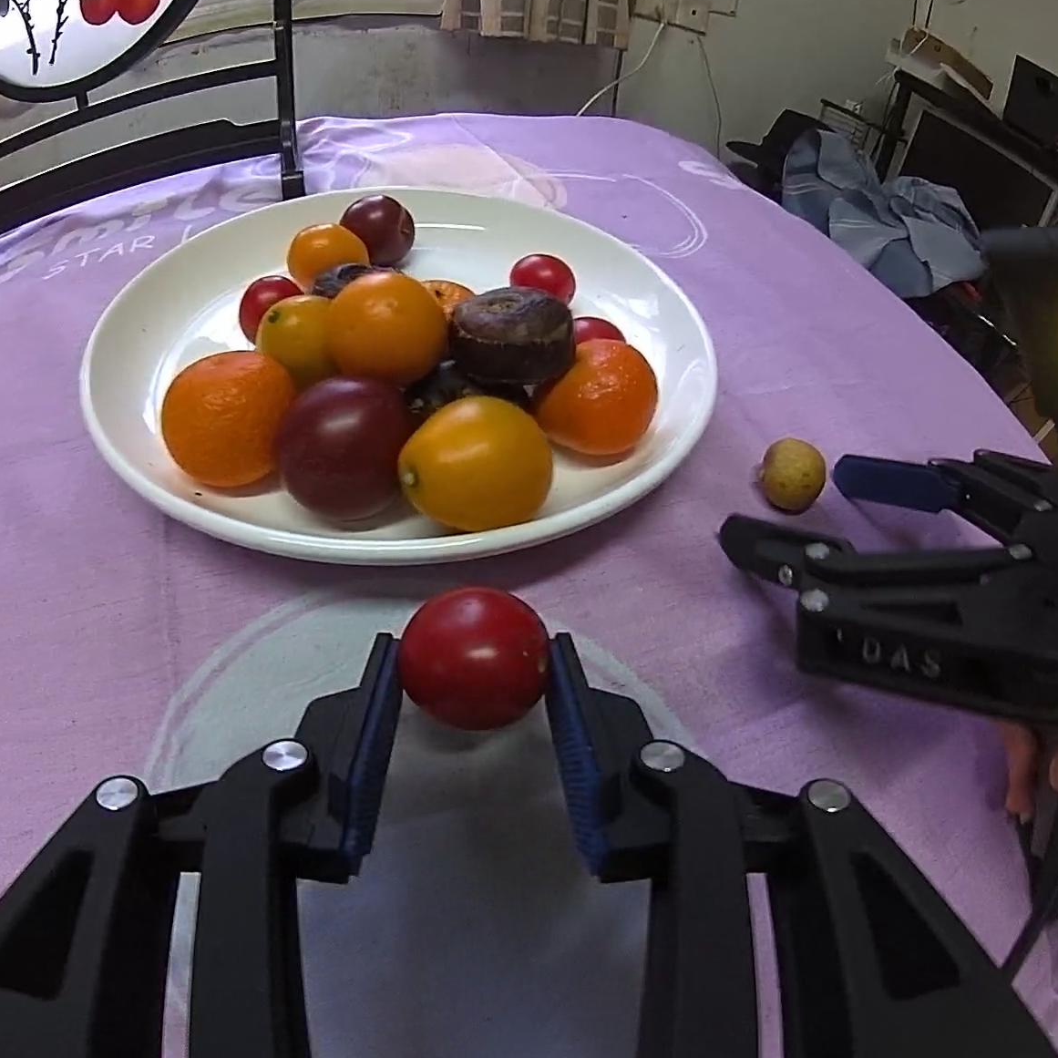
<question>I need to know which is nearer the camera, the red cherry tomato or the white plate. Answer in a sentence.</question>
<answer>The closer one is the red cherry tomato.</answer>
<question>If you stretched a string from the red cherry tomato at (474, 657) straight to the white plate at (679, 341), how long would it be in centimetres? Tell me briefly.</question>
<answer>Best guess: 17.6 cm.</answer>
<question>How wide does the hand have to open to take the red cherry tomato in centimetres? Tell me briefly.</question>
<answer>Probably around 2.9 cm.</answer>
